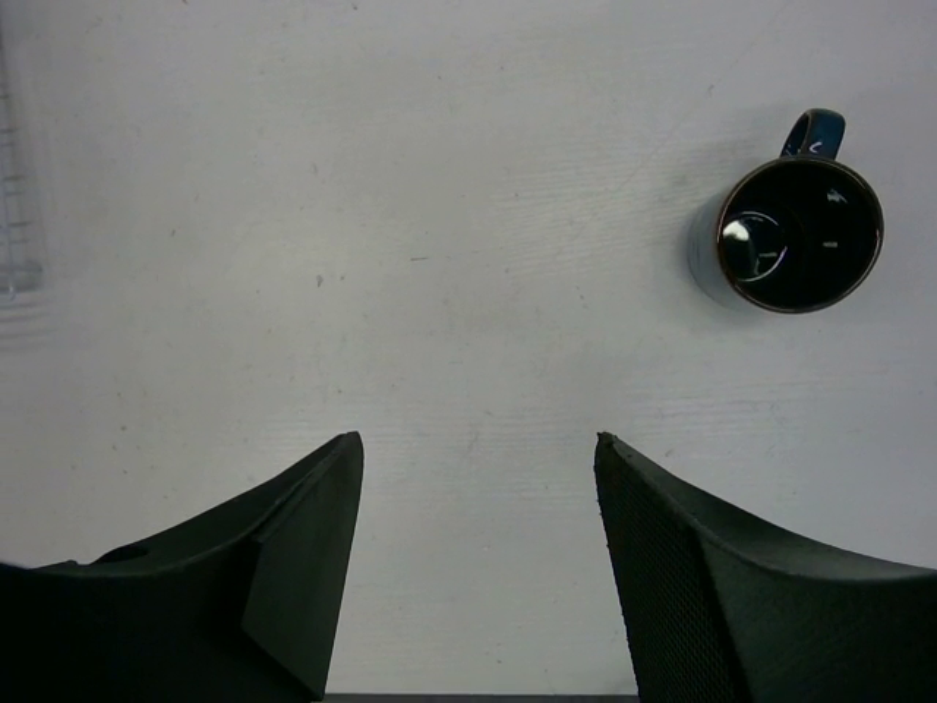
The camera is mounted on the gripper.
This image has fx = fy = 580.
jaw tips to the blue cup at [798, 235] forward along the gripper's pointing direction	14.5 cm
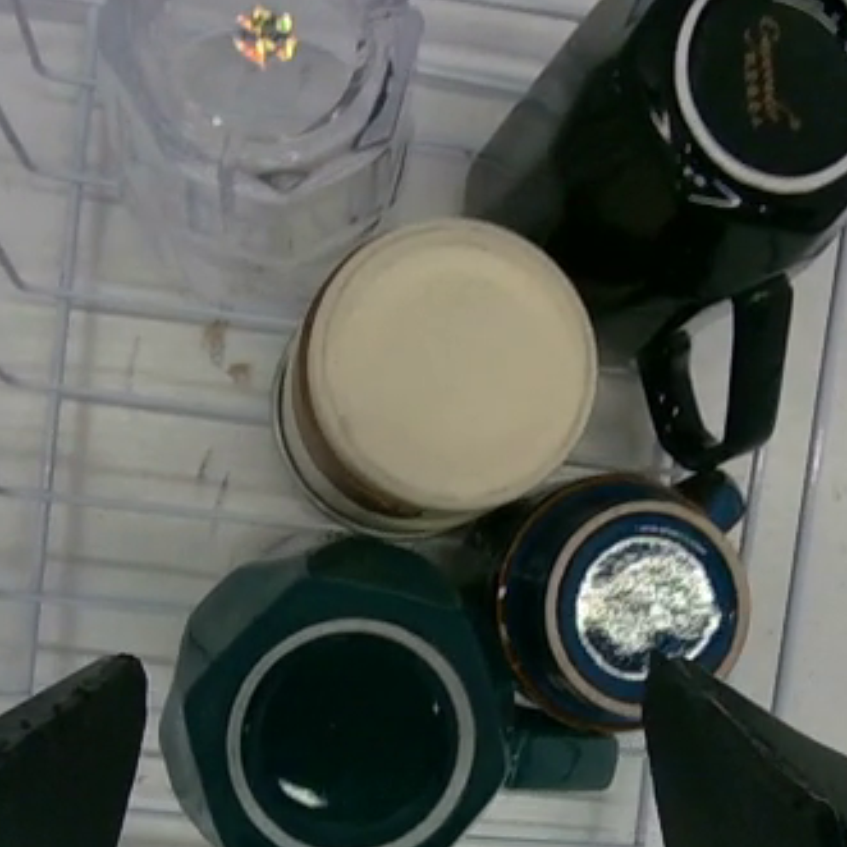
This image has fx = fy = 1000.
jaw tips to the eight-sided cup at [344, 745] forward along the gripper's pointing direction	1.8 cm
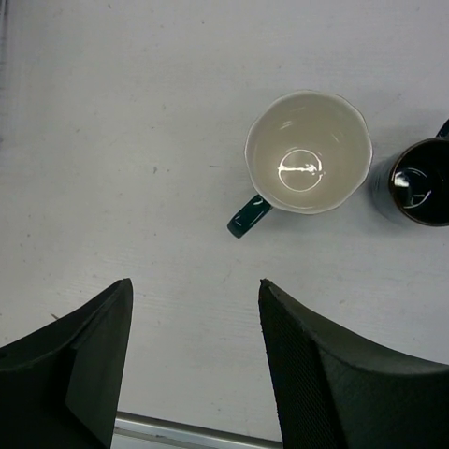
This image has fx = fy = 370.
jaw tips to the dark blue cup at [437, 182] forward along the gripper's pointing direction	14.5 cm
